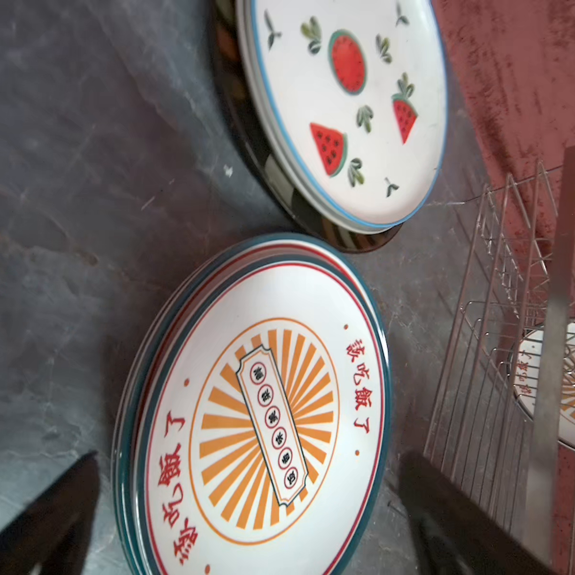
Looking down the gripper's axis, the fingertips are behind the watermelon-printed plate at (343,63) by twenty centimetres.
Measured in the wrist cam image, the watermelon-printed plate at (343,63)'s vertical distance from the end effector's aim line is twelve centimetres up.
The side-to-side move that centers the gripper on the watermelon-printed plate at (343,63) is seven centimetres right.
